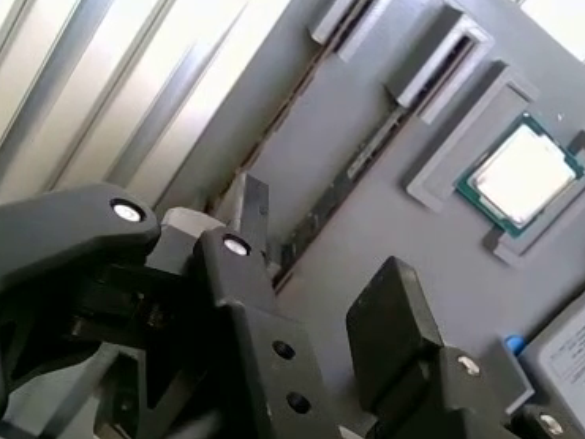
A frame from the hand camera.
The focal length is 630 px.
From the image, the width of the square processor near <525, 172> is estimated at 3.6cm.
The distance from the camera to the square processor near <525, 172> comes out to 23.7cm.
